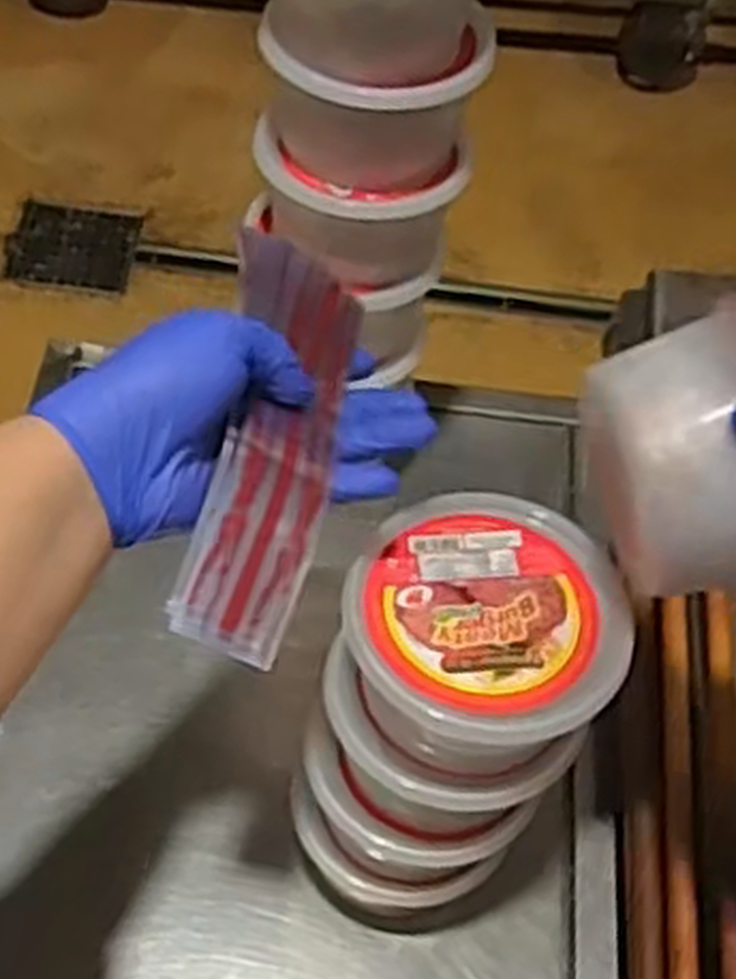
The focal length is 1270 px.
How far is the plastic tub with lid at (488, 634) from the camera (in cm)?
54.9
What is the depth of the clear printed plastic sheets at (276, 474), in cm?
50.5
